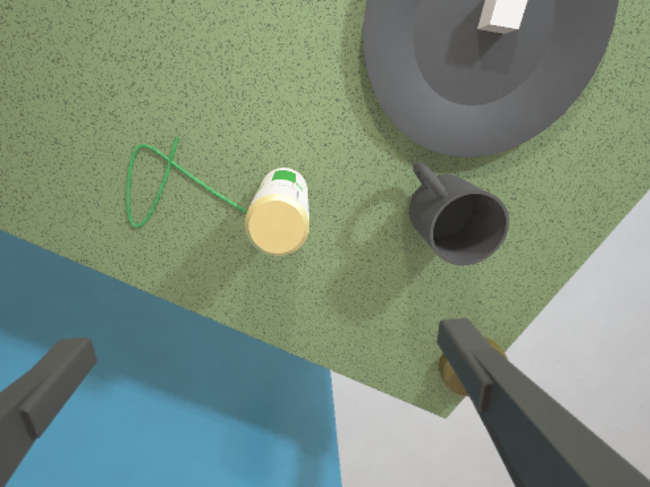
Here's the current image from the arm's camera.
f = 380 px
The camera sees the can @ x=279, y=213 at a depth of 31 cm.
The direct distance between the mug @ x=460, y=221 and the can @ x=279, y=213 works out to 24 cm.
The camera depth at pixel x=177, y=250 is 45 cm.
